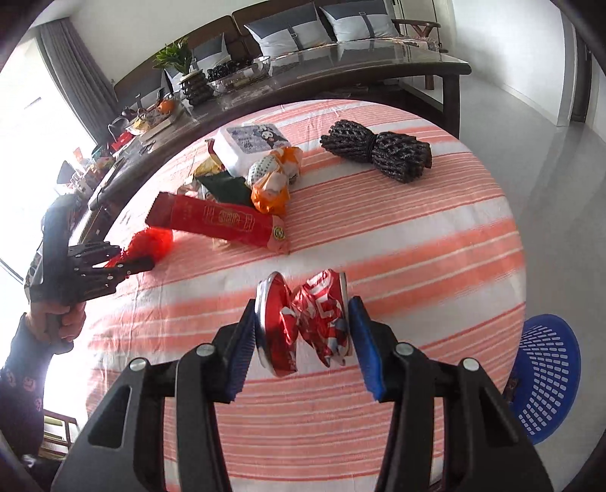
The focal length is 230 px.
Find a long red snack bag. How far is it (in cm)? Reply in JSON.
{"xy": [180, 212], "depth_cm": 16.3}
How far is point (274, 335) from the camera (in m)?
0.104
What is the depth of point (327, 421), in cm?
12.6
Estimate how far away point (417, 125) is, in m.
0.284
